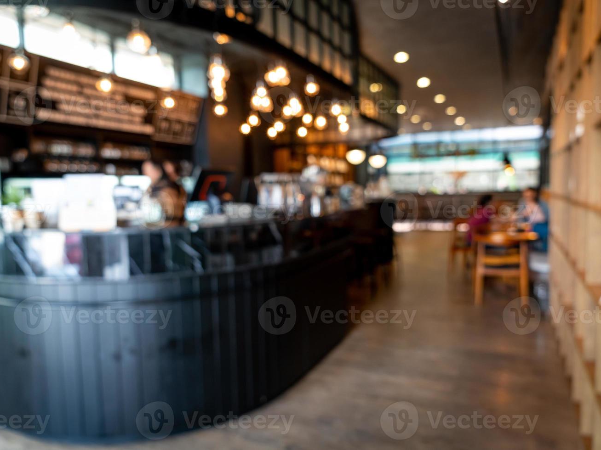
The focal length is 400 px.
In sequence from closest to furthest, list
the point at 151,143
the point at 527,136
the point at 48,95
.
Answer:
the point at 48,95 < the point at 151,143 < the point at 527,136

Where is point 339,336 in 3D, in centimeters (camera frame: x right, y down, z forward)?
(38, 110, 395)

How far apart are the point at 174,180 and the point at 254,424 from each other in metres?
2.14

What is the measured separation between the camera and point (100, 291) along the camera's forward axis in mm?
2428

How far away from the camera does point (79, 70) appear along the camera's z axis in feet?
17.3

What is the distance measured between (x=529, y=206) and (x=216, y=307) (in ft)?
17.5

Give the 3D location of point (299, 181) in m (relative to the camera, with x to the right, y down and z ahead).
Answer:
(-0.01, -0.43, 3.95)

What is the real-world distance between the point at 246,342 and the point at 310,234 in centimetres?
107

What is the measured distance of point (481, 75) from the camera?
8.86 meters

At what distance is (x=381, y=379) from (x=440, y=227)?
12.3m

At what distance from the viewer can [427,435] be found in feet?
7.95

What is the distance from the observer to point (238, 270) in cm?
270

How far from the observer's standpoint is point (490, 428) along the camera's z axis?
97.2 inches

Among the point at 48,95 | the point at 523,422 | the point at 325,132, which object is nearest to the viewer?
the point at 523,422

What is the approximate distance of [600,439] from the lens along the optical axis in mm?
1729

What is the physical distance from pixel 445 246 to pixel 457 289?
4.60 m

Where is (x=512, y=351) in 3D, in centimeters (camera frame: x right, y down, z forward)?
(195, 116, 364)

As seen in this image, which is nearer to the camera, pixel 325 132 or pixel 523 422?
pixel 523 422

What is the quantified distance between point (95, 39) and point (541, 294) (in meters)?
7.09

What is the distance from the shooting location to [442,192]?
52.0 ft

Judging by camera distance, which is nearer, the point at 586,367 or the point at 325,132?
the point at 586,367

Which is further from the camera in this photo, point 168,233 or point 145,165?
point 145,165

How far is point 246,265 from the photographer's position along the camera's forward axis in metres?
2.73
